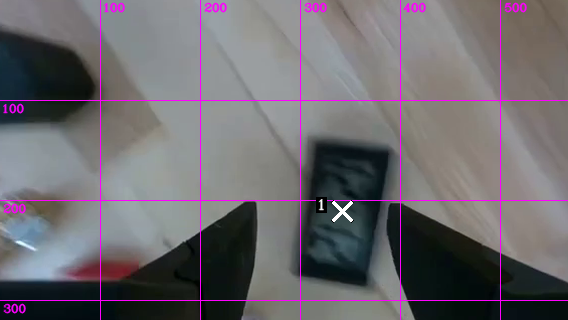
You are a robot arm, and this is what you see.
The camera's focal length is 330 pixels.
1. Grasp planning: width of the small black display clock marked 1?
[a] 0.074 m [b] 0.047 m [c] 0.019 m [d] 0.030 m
[d] 0.030 m
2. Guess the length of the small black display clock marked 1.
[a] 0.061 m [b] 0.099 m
[a] 0.061 m
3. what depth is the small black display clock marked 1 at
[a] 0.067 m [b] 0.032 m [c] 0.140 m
[c] 0.140 m
